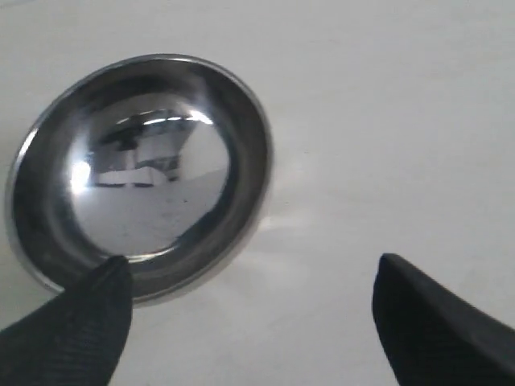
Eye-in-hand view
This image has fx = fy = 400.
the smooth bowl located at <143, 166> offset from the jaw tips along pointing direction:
4.5 inches
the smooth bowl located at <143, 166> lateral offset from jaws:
left: 2.5 inches
